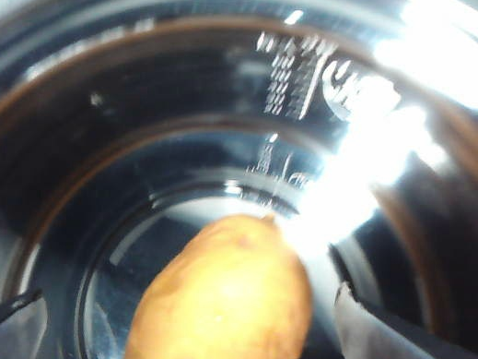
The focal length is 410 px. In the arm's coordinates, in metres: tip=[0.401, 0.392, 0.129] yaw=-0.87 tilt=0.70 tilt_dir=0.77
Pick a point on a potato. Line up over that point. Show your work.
Potato: pixel (215, 320)
Spot straight below the gripper: (191, 299)
Gap right in the image ≈ 0.008 m
Gap up in the image ≈ -0.007 m
Image right, in the arm's axes = (cos(yaw), sin(yaw)) = (cos(-0.87), sin(-0.87)) = (0.645, -0.764)
Image up, in the arm's axes = (-sin(yaw), cos(yaw)) = (0.764, 0.645)
Move = gap right * image right + gap up * image up = 0.008 * (0.645, -0.764) + (-0.007) * (0.764, 0.645) = (0.000, -0.011) m
Target = tip + move = (0.401, 0.392) + (0.000, -0.011) = (0.401, 0.381) m
Length of the move = sqrt(0.000^2 + (-0.011)^2) = 0.011 m
Lined up before moving (within 0.02 m)? 0.011 < 0.02, so yes
